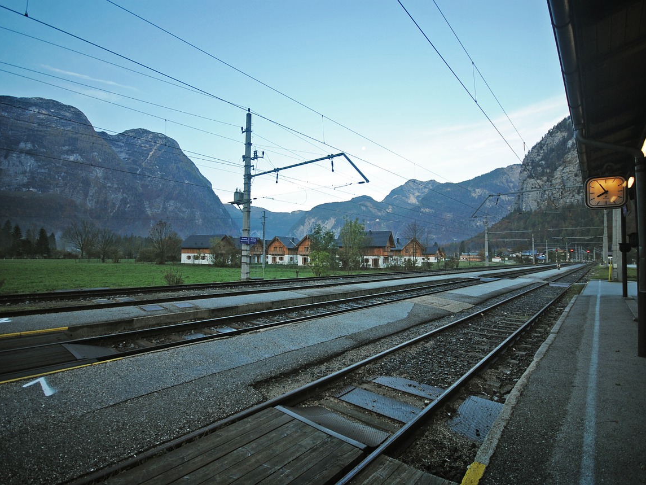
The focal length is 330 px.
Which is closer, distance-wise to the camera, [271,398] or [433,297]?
[271,398]

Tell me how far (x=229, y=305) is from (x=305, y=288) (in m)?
6.34

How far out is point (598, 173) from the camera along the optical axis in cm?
1174

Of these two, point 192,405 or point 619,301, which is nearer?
point 192,405

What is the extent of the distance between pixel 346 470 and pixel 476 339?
6.80 meters

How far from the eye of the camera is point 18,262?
129ft

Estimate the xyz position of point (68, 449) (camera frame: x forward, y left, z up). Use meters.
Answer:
(3.25, 2.49, -2.02)

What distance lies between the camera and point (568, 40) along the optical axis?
14.6 feet

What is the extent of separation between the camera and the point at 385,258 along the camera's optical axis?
221ft

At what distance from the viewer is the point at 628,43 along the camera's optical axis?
481 cm

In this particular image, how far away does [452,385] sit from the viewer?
5037mm

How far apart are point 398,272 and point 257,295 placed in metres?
26.1

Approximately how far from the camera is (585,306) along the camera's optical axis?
1329cm

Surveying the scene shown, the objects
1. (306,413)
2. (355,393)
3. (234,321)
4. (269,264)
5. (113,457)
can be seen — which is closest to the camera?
(113,457)

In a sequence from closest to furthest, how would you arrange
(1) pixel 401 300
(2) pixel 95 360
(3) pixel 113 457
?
(3) pixel 113 457
(2) pixel 95 360
(1) pixel 401 300

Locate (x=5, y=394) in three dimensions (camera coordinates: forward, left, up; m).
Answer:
(4.36, 4.16, -1.99)

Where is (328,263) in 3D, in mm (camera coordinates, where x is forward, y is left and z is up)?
(30843, -543, -1940)

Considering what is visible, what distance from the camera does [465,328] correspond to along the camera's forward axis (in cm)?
982

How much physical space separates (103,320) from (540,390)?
938 centimetres

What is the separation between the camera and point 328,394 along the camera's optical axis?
491 cm

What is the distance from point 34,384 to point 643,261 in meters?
10.2

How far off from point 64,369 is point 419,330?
8073 mm

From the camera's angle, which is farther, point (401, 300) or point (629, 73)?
point (401, 300)
